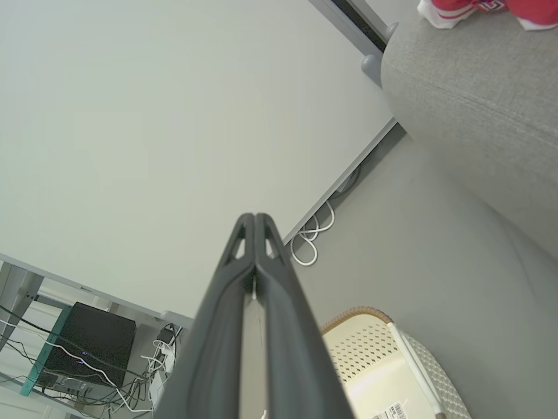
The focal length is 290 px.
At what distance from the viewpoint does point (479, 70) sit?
0.244 meters

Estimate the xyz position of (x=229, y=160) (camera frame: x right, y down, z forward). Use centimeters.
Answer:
(-12.7, -12.4, 72.0)

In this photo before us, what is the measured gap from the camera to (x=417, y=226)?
0.643 meters

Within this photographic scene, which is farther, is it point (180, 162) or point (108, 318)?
point (108, 318)

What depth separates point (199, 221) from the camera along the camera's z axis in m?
0.795

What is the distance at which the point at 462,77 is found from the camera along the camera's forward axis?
260 millimetres

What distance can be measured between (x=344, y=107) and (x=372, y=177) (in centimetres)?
22.4

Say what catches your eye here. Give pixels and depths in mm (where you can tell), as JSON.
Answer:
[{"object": "clothing", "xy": [496, 4]}, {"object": "basket", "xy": [382, 361], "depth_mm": 537}, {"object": "seat", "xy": [515, 116], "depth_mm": 211}]

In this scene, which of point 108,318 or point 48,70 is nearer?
point 48,70

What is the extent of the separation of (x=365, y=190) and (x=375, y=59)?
1.103 ft

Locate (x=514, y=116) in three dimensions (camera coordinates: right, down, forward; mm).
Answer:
(171, -68, 212)

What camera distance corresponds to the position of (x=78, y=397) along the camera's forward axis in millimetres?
1530

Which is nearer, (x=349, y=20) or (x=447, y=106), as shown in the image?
(x=447, y=106)

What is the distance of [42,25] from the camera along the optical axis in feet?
1.634

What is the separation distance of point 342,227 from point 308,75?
16.27 inches

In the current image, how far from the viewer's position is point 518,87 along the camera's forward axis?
0.685 ft

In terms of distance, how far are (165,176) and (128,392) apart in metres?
1.484

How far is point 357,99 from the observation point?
70.6 cm
